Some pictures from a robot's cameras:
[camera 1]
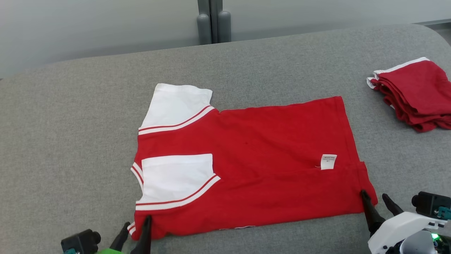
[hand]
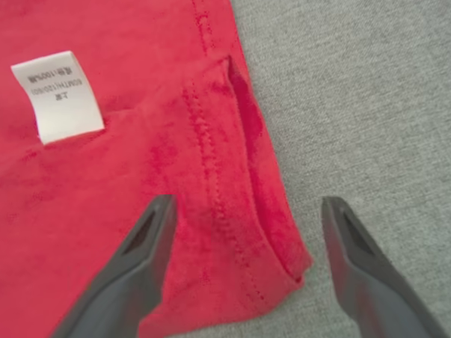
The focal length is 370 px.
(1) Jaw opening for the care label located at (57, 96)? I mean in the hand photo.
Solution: About 2.5cm across.
